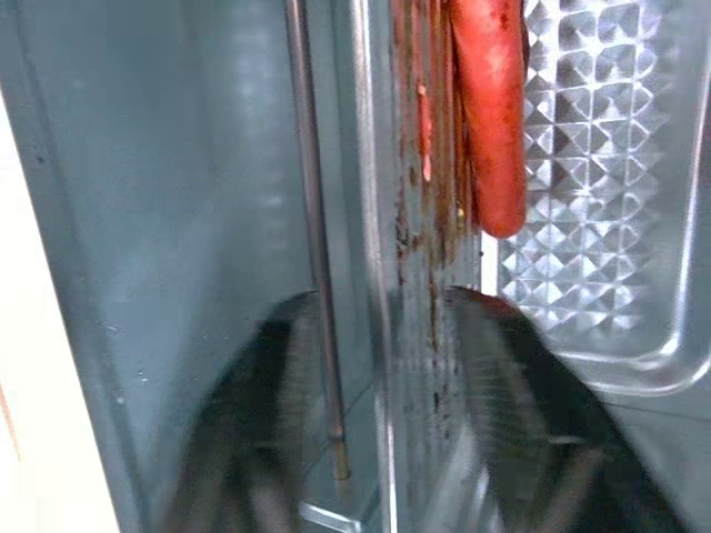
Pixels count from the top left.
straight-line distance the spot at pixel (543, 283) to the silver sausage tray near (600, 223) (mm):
43
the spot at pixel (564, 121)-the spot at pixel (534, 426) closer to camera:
spot at pixel (534, 426)
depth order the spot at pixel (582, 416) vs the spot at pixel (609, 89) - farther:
spot at pixel (609, 89)
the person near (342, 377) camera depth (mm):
person not visible
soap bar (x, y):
soap bar not found
